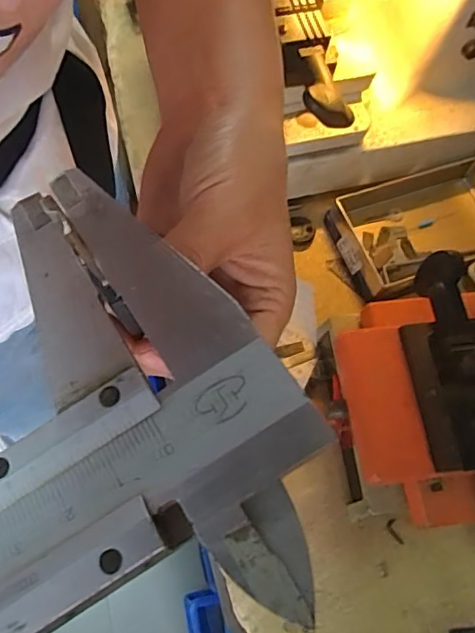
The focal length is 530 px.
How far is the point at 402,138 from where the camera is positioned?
1.615 feet

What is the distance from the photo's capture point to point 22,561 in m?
0.081

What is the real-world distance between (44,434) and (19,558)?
0.020 meters

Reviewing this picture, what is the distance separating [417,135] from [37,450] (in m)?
0.486

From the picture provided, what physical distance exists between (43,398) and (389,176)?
0.394 meters

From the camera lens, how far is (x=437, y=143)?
1.700ft

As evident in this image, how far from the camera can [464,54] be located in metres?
0.483

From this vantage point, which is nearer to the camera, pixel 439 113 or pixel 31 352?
pixel 31 352

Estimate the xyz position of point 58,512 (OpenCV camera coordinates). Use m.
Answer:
(-0.030, 0.033, 0.085)

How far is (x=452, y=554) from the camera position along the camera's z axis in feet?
1.362

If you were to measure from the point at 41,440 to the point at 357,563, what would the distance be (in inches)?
14.78

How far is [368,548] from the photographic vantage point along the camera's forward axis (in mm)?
408

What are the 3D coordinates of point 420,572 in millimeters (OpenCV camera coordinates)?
(136, 193, 406)

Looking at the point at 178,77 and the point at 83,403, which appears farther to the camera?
the point at 178,77

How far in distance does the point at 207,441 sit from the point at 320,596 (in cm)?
36.8

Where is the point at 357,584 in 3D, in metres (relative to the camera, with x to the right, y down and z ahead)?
(0.087, 0.200, 0.396)

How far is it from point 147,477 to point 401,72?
1.679 feet

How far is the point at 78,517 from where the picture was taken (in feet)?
0.274

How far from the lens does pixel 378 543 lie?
1.347 ft

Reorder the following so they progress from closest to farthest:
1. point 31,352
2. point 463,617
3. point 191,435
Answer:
point 191,435, point 463,617, point 31,352

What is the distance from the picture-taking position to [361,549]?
0.408m

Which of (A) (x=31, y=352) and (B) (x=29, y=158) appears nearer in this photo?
(B) (x=29, y=158)

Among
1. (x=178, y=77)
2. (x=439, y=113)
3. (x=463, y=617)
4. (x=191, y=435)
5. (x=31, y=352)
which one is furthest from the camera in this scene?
(x=439, y=113)
